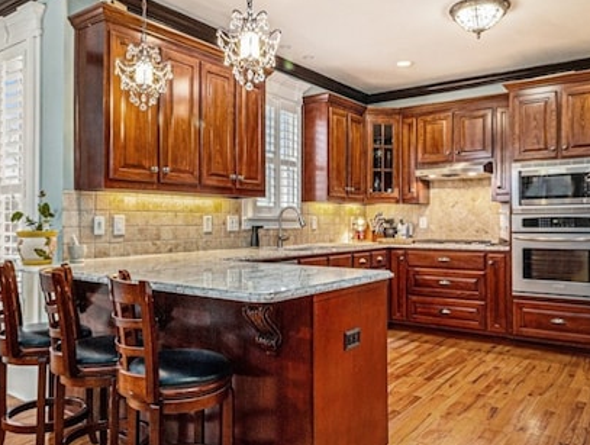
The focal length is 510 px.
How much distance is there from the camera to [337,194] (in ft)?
18.2

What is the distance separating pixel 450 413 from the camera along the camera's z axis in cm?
315

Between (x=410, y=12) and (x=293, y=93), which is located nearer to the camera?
(x=410, y=12)

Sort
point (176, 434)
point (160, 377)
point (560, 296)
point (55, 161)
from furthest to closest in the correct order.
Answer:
point (560, 296)
point (55, 161)
point (176, 434)
point (160, 377)

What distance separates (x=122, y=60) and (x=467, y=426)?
9.94 feet

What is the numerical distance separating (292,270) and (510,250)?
3154 millimetres

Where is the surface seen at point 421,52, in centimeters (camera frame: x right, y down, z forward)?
(119, -159, 484)

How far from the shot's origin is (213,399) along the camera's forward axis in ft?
6.29

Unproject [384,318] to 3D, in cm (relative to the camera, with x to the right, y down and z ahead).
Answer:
(43, 45, 243)

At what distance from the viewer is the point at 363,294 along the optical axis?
2281 millimetres

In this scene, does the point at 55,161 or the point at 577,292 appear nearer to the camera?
the point at 55,161

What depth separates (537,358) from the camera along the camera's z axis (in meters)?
4.46

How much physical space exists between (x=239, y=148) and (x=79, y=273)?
6.10ft

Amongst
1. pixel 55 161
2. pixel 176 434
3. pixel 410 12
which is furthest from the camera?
pixel 410 12

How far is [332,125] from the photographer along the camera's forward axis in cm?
547

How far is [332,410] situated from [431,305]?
137 inches

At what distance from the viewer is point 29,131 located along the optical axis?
11.1 ft

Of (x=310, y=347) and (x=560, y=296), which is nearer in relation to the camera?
(x=310, y=347)

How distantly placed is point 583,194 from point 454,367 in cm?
192

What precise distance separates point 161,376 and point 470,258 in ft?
12.9

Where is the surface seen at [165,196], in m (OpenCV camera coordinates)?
(-0.99, -0.20, 3.94)

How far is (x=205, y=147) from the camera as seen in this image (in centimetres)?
383

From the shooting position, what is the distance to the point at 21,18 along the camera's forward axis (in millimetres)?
3465
